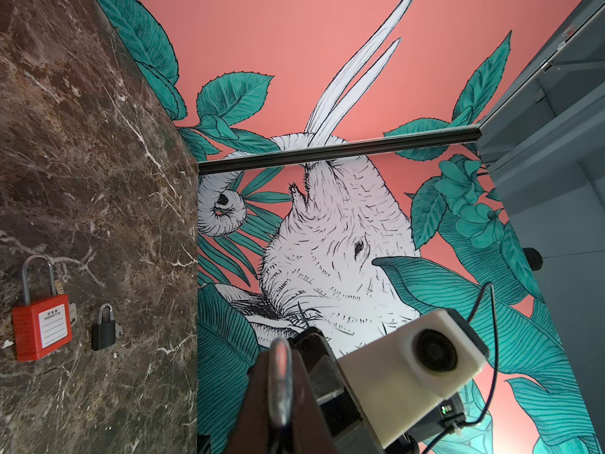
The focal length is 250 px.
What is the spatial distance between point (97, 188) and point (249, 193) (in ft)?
1.770

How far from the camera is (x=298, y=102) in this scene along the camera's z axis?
2.240ft

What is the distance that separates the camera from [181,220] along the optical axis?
0.601m

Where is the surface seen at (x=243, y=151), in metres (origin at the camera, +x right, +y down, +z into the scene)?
(-0.200, -0.236, 0.823)

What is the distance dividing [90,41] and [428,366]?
1.710 feet

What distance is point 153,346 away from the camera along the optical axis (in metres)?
0.427

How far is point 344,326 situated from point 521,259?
0.547 meters

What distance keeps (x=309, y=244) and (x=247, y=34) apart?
1.741ft

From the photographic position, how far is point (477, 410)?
0.692 m

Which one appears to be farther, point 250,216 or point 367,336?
point 250,216

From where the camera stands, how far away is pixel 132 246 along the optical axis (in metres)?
0.391

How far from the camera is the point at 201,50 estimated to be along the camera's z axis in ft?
1.647

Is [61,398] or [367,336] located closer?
[61,398]

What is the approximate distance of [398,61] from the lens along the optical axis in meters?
0.632

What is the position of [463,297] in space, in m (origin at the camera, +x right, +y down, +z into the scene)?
(0.445, 0.183, 0.768)

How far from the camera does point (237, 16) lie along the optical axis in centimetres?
46.0

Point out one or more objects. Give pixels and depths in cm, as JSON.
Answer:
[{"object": "red lock", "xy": [41, 330], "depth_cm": 20.9}, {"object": "smaller black lock", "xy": [103, 330], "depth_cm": 29.8}]

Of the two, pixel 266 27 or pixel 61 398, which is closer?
pixel 61 398
